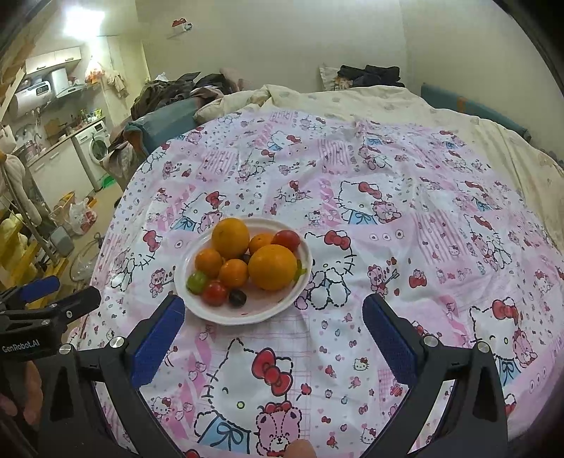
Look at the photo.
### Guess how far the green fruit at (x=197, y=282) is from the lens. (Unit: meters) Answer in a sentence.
It's roughly 0.274m from the lens.

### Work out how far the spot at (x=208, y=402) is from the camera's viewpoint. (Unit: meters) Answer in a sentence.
That's 0.173m.

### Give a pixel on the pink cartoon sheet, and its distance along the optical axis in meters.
(x=387, y=218), 0.332m

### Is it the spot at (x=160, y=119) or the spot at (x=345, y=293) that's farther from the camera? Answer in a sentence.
The spot at (x=160, y=119) sits farther back.

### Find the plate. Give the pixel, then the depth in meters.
(x=212, y=314), 0.245m

